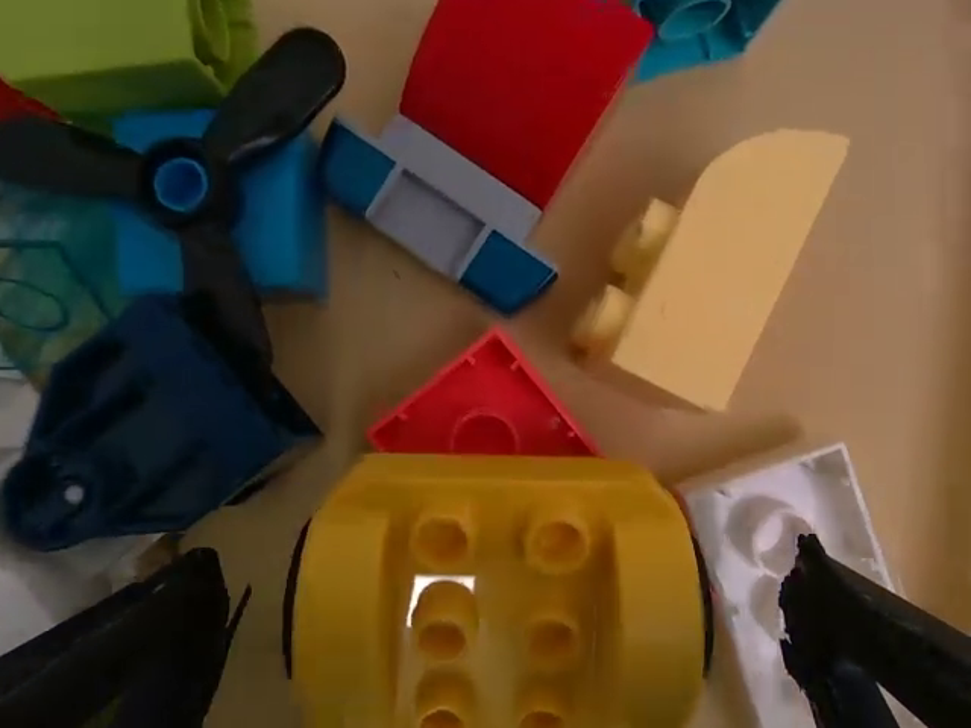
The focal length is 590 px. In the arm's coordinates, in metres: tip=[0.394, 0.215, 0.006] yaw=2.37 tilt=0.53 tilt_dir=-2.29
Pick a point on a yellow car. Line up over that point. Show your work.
Yellow car: at (493, 508)
Spot straight below the gripper: (501, 584)
Offset right in the picture ≈ -0.001 m
Offset up in the picture ≈ 0.013 m
Picture right, in the arm's axes = (cos(yaw), sin(yaw)) = (cos(2.37), sin(2.37)) = (-0.717, 0.697)
Picture up, in the arm's axes = (-sin(yaw), cos(yaw)) = (-0.697, -0.717)
Move = offset right × picture right + offset up × picture up = -0.001 × (-0.717, 0.697) + 0.013 × (-0.697, -0.717) = (-0.008, -0.010) m
Goal = tip + move = (0.394, 0.215) + (-0.008, -0.010) = (0.386, 0.205) m
Distance to move = √((-0.008)² + (-0.010)²) = 0.013 m
Lined up to begin with (within 0.02 m)? 0.013 < 0.02, so yes
